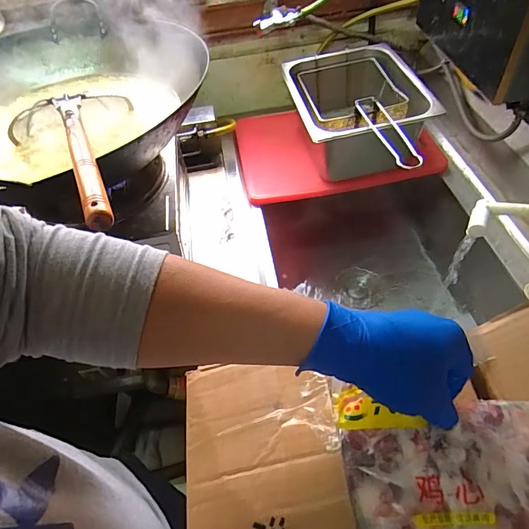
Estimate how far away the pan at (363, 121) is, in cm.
92.2
